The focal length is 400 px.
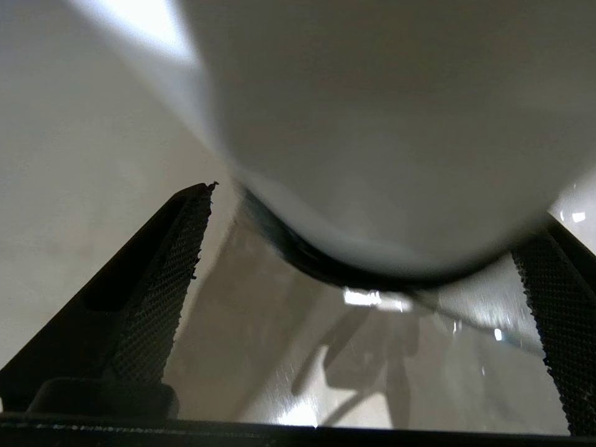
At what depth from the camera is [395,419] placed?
243 mm

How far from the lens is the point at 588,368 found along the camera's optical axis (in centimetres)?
7.6

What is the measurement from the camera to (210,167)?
288 mm

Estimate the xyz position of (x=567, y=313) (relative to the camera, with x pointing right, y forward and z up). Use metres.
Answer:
(0.059, 0.084, -0.020)

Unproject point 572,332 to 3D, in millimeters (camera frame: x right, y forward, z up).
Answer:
(59, 82, -23)

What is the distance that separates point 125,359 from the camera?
0.07 metres

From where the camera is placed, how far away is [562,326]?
8.6 centimetres

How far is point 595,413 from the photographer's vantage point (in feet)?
0.24

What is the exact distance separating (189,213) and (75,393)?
0.181 feet

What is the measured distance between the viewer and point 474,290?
24.6cm

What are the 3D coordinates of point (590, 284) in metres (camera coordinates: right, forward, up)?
(0.061, 0.080, -0.013)

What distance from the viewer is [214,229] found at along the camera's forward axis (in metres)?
0.30

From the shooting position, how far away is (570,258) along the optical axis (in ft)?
0.28
